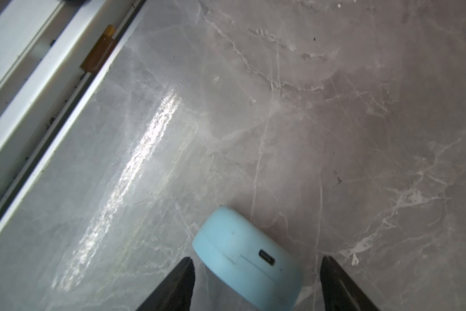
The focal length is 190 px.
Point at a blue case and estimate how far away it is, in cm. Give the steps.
Location: (239, 254)
Endpoints: (203, 225), (296, 299)
Apparent size = √((296 − 203)² + (299 − 225)²) = 119 px
True size ≈ 5.4 cm
Depth = focal length × true size / apparent size = 190 × 5.4 / 119 = 8.6 cm
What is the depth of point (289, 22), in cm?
14.2
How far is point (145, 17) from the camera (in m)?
0.122
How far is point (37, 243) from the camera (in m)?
0.100
